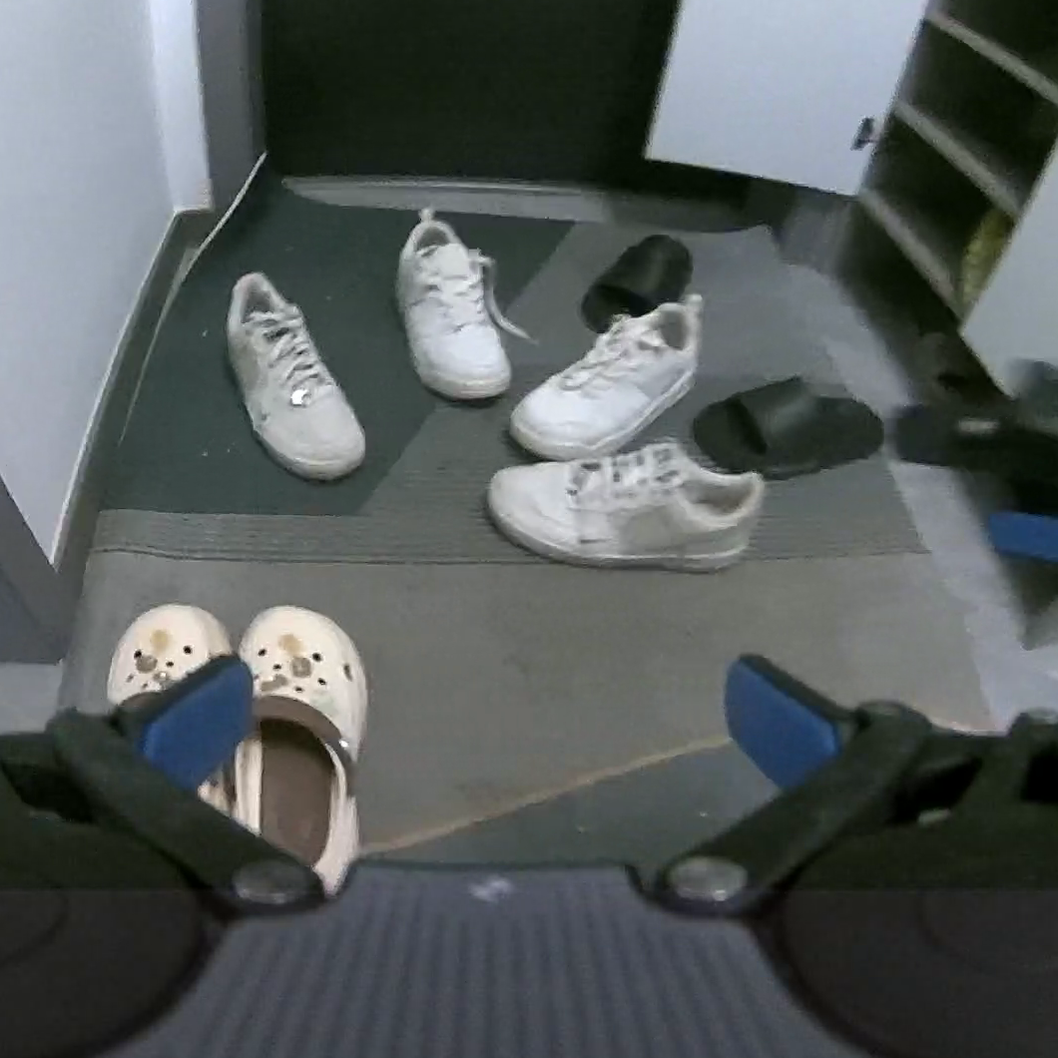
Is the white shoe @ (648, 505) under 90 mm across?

Nope

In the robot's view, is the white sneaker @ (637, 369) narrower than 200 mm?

Yep

